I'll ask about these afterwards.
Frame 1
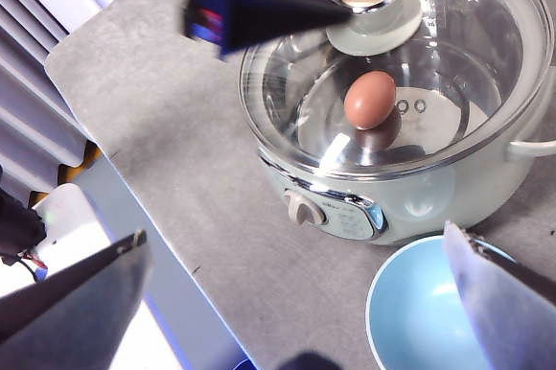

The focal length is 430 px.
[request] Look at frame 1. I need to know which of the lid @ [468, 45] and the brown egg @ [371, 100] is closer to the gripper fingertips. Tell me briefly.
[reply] The nearer one: the brown egg.
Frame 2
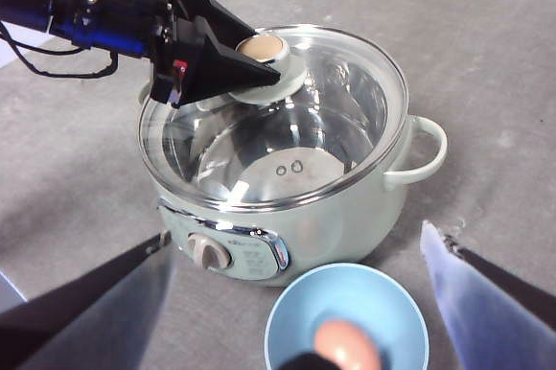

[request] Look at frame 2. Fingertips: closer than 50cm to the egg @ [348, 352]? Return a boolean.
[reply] true
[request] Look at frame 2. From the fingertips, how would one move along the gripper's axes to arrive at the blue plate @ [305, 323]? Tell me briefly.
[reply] 0.3cm right, 18.9cm down and 17.4cm forward in the gripper frame.
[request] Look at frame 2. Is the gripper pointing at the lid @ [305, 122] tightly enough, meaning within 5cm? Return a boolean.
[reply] false
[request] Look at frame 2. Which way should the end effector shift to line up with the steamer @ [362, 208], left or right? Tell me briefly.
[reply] Right, judging by the image.
